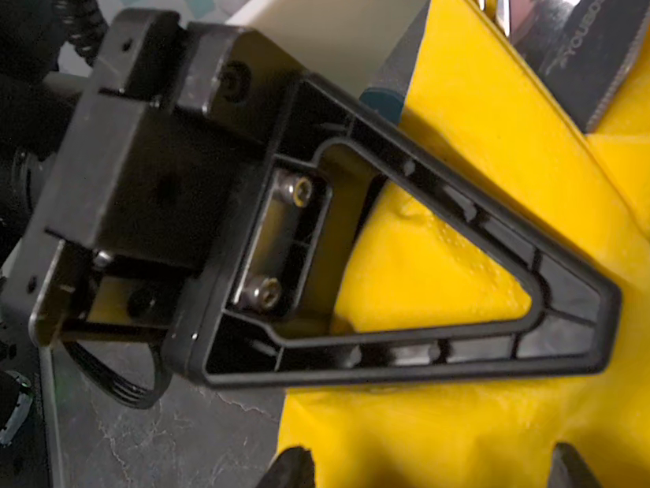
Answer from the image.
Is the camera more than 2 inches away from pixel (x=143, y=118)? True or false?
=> true
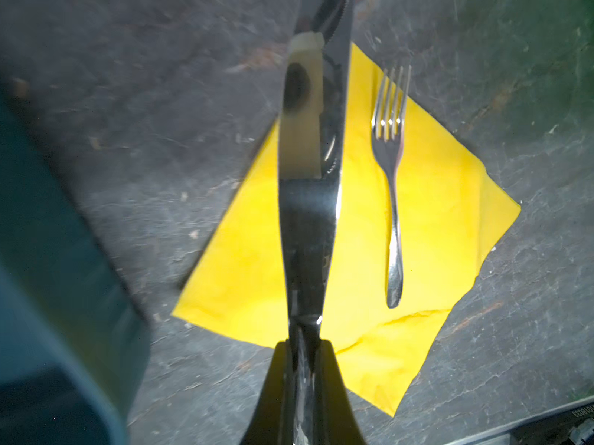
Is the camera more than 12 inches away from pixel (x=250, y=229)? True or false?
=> false
